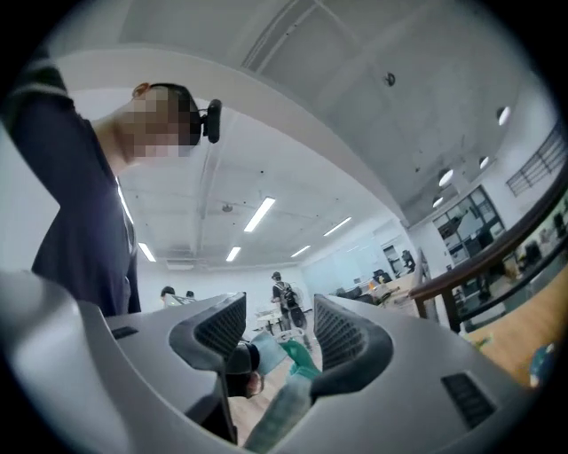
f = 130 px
- Please verify whether the lens is less than 15 ft from the spot at (276, 196). (yes/no)
- Yes.
- What is the depth value of the spot at (291, 155)? In feet, please. Round it. Answer in a sentence.
- It's 8 ft away.
- What's the camera depth reading for the spot at (315, 223)? In feet, please. Round it. Tell me briefly.
- 17 ft.
- How far away from the viewer does the spot at (396, 189) sit? In feet, please. Round it. Tell me briefly.
- 12 ft from the camera.
